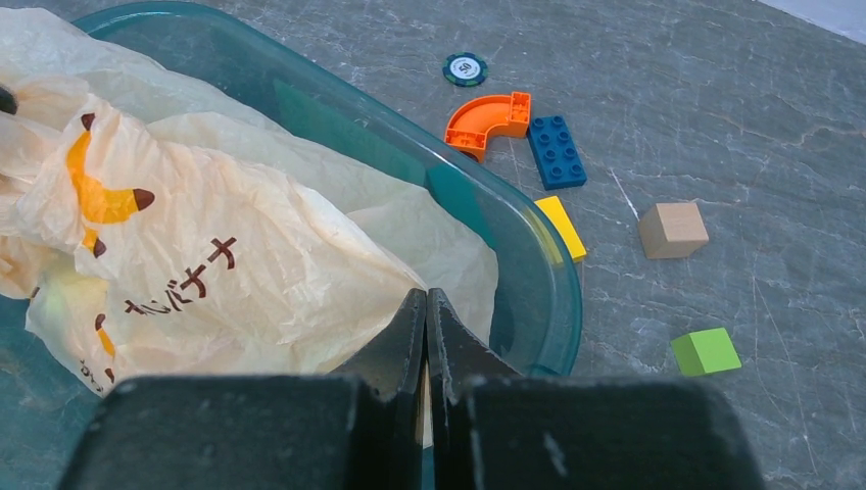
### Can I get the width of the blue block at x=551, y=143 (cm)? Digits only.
3.3

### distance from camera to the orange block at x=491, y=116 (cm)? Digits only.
35.6

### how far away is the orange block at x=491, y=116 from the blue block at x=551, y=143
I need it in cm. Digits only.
5.3

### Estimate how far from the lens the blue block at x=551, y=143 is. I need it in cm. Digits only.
35.0

